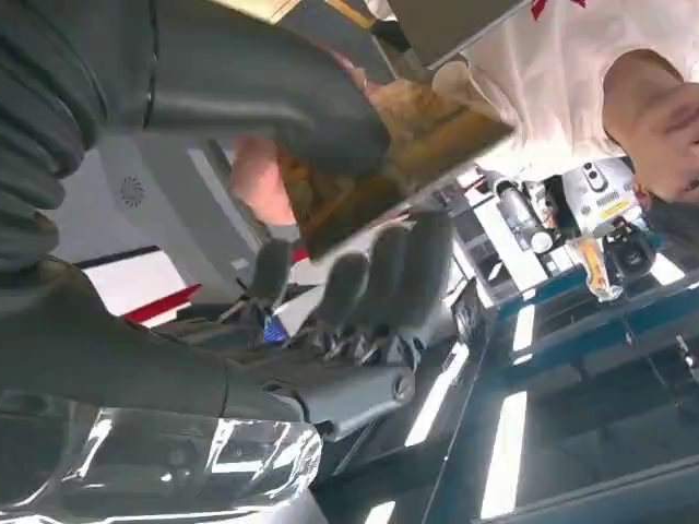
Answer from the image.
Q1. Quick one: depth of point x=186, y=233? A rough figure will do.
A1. 5 feet

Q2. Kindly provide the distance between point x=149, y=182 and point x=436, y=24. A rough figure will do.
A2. 4 feet

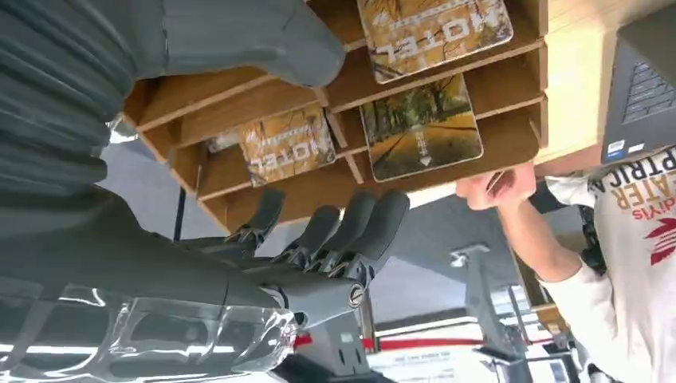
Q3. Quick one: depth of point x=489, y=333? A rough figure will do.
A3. 10 feet

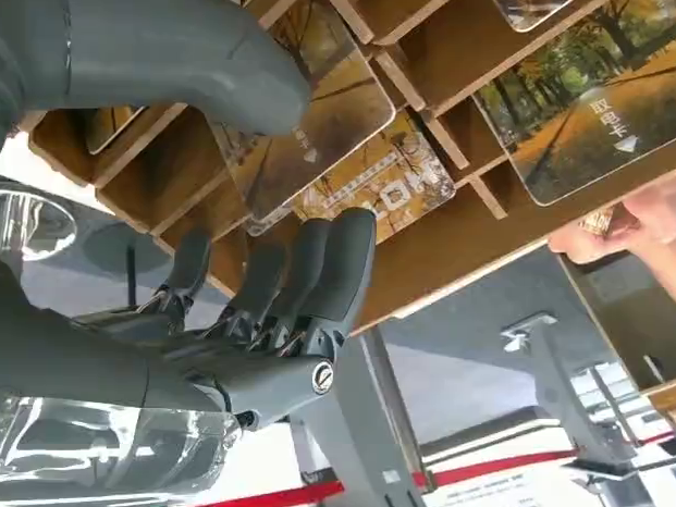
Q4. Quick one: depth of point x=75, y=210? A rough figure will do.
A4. 4 feet

